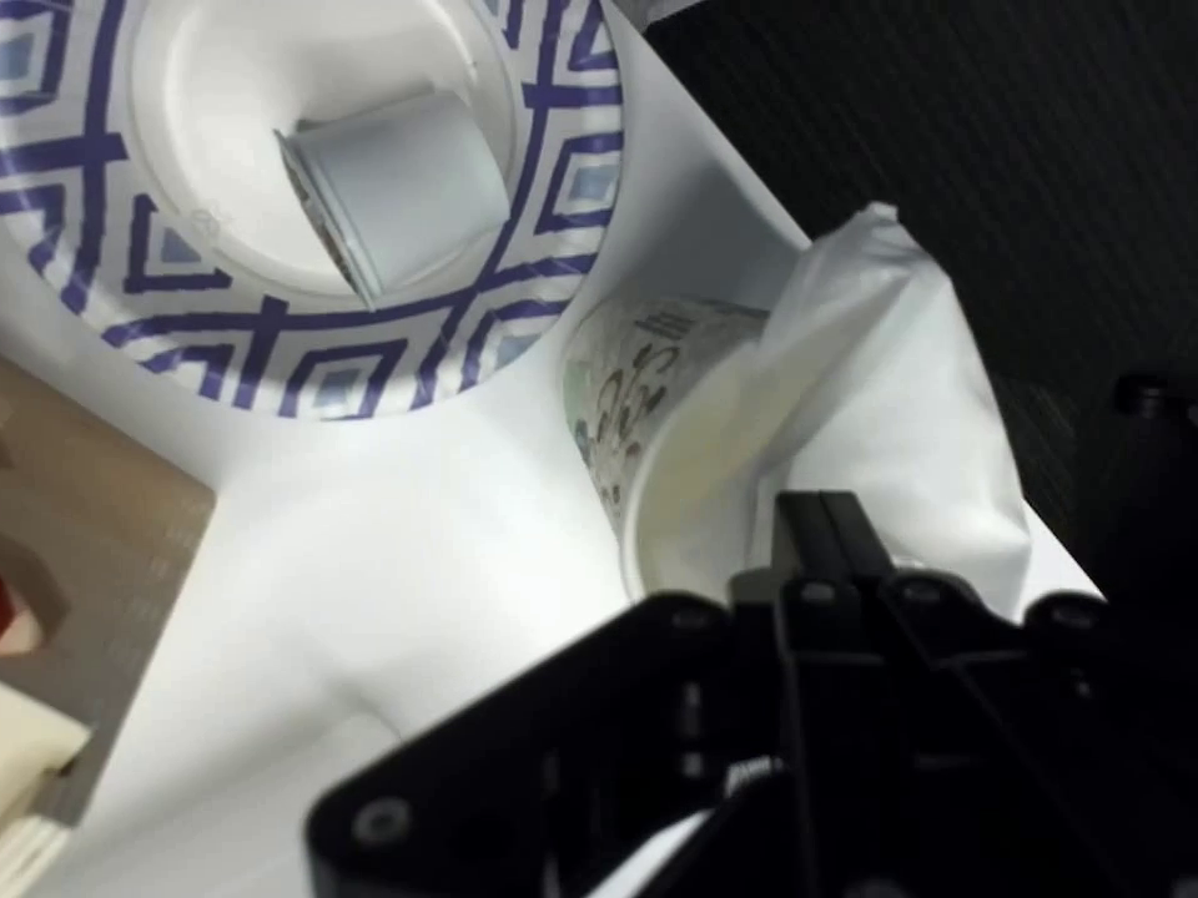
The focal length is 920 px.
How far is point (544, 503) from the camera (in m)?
0.310
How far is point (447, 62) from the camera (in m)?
0.251
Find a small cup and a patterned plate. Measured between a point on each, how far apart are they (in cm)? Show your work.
Small cup: pixel (393, 172), depth ≈ 22.2 cm
Patterned plate: pixel (287, 357), depth ≈ 24.6 cm
Gap in the image plane ≈ 5.5 cm
Depth gap = 24.6 − 22.2 = 2.4 cm
Straight-line distance = √(gap in the image plane² + depth gap²) = √(5.5² + 2.4²) = 6.0 cm
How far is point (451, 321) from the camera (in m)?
0.257
